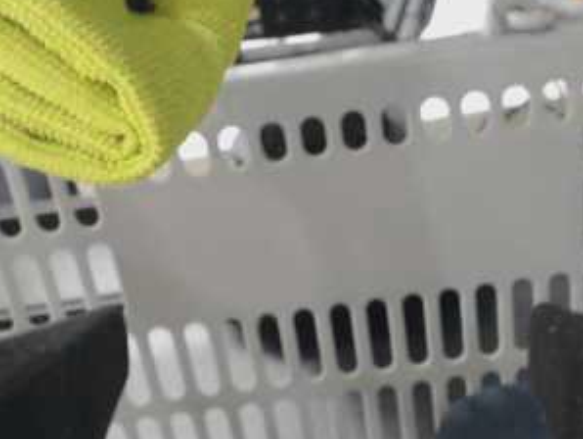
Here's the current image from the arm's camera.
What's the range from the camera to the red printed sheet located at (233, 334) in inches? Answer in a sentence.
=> I don't see the red printed sheet anywhere in the frame.
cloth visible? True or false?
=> true
